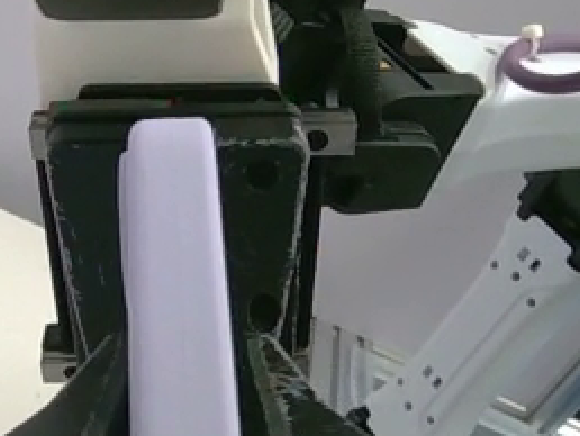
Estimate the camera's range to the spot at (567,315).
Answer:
The camera's distance to the spot at (567,315) comes out to 56.6 centimetres.
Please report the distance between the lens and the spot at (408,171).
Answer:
From where the picture was taken, the spot at (408,171) is about 33.0 centimetres away.
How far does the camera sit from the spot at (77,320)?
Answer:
In camera coordinates, the spot at (77,320) has a depth of 22.1 centimetres.
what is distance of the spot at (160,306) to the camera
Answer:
The spot at (160,306) sits 10.6 centimetres from the camera.
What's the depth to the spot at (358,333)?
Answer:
The range from the camera to the spot at (358,333) is 99.5 centimetres.
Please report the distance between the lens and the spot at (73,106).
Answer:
The camera is separated from the spot at (73,106) by 20.6 centimetres.
